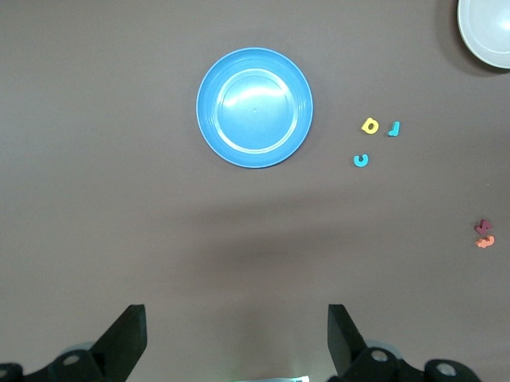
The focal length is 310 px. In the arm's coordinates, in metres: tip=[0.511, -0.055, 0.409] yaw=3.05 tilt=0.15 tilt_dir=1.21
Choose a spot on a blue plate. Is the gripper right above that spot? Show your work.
Blue plate: at (253, 99)
Spot straight below the gripper: (260, 175)
Gap right in the image ≈ -0.010 m
Gap up in the image ≈ 0.136 m
Image right, in the arm's axes = (cos(yaw), sin(yaw)) = (cos(3.05), sin(3.05)) = (-0.996, 0.091)
Image up, in the arm's axes = (-sin(yaw), cos(yaw)) = (-0.091, -0.996)
Move = gap right × image right + gap up × image up = -0.010 × (-0.996, 0.091) + 0.136 × (-0.091, -0.996) = (-0.002, -0.136) m
Goal = tip + move = (0.511, -0.055) + (-0.002, -0.136) = (0.509, -0.191) m
Length of the move = √((-0.002)² + (-0.136)²) = 0.136 m
Lined up (within 0.02 m)? 0.136 ≥ 0.02, so no
